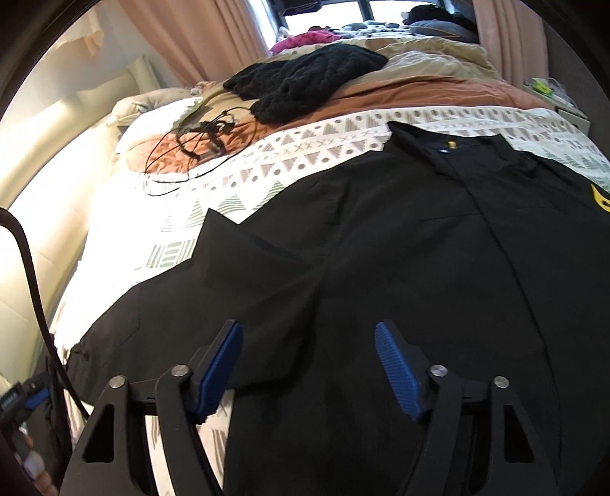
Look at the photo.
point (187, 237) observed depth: 36 centimeters
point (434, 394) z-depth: 6 centimeters
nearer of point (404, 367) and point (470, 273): point (404, 367)
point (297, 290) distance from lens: 21 centimeters
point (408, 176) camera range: 27 centimeters
